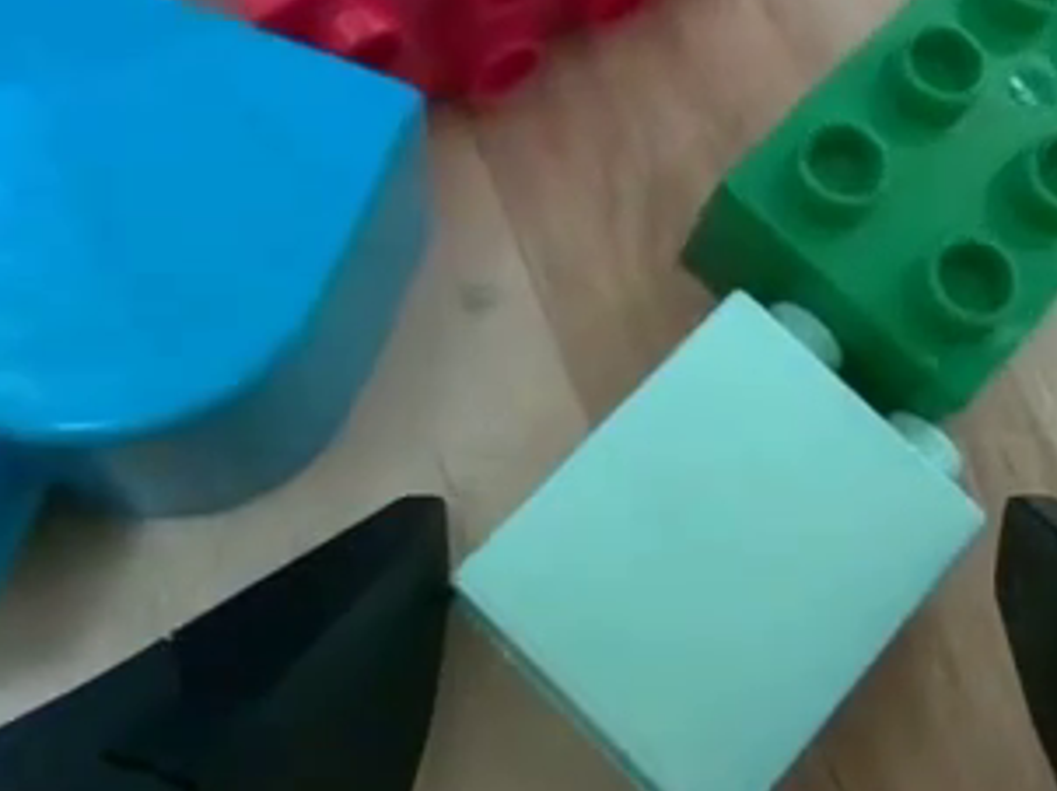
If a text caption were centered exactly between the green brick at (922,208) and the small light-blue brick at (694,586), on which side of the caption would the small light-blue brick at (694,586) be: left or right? Left
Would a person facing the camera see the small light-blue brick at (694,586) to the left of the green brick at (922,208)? No
